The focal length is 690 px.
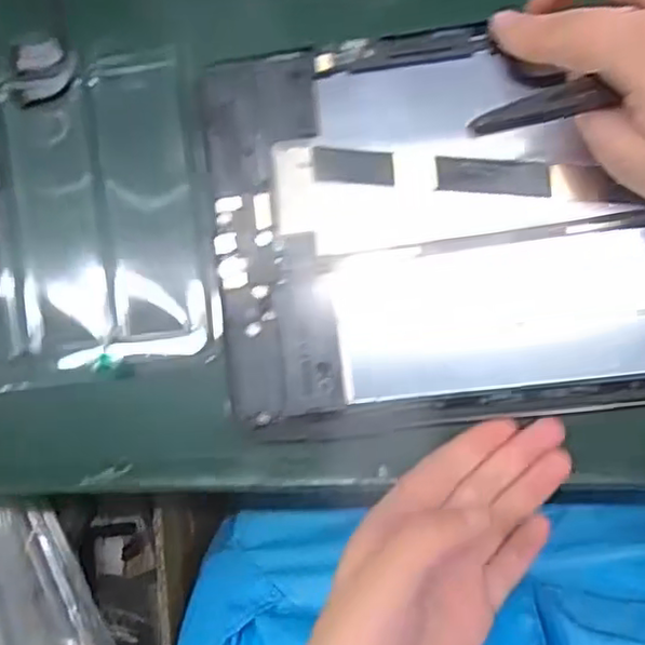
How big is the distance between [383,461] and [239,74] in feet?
0.57

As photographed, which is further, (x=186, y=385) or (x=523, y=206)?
(x=186, y=385)

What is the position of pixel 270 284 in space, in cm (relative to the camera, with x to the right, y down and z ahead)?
(-2.1, -1.5, 28.5)

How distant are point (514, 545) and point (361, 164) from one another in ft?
0.55

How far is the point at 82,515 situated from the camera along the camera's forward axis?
0.61 m

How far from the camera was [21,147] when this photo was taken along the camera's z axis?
320mm

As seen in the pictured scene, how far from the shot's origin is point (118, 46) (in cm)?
32.5

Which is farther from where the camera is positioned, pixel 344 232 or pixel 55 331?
pixel 55 331

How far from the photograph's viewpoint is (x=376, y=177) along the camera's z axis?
28.7 centimetres

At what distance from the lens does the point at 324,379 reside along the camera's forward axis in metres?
0.28

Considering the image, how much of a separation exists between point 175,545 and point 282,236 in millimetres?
315

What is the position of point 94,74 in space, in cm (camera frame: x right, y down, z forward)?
(-10.2, -11.0, 32.2)

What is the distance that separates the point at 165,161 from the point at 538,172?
160 mm

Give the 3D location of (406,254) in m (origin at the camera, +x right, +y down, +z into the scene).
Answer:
(0.034, -0.026, 0.281)

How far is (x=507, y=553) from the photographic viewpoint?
0.27 m

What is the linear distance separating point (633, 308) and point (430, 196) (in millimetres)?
92

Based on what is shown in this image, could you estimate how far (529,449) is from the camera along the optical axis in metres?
0.28

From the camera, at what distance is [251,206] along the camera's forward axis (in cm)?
28.8

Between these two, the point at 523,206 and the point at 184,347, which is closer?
the point at 523,206

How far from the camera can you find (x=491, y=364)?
0.28m

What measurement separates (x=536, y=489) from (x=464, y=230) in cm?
10.9
